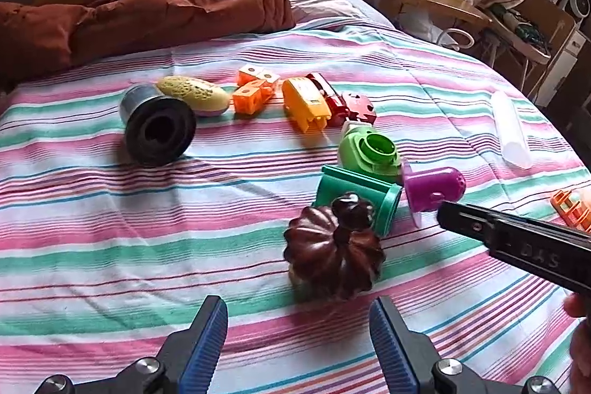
Suppose the robot picks up the pumpkin at [334, 255], then the black spool at [157, 127]. Which way does its hand move between the picks, right or left?
left
Were the photo reflected across its vertical midline, where would the black spool at [157, 127] end up, left or right?
right
Suppose you tipped the photo onto its side so its top edge faced right. Which of the black spool at [157, 127] or the pumpkin at [334, 255] would sit nearer the left edge?
the pumpkin
